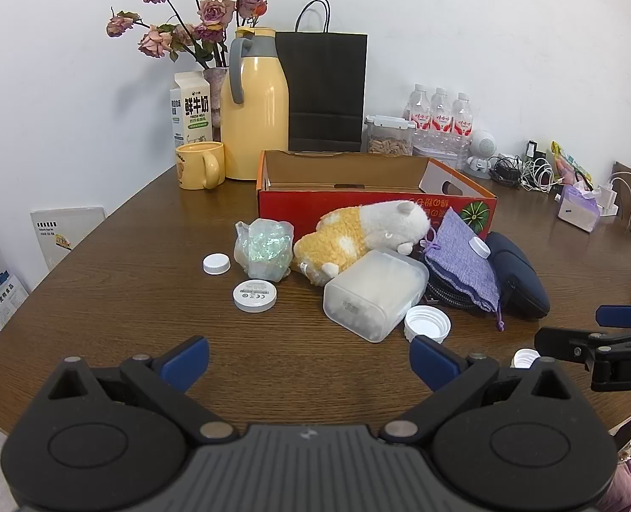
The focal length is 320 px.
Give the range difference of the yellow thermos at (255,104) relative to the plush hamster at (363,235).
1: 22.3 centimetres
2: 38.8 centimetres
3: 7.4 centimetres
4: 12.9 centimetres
1
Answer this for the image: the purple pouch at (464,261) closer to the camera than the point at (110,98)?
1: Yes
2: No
1
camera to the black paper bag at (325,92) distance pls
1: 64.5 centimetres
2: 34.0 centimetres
1
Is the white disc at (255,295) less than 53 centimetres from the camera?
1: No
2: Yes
2
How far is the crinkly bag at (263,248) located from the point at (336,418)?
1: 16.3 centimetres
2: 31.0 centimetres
1
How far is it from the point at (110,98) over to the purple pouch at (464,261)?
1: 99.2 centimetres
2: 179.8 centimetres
1
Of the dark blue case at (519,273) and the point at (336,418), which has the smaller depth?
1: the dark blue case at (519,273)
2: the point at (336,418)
2
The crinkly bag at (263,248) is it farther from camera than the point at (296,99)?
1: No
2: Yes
1
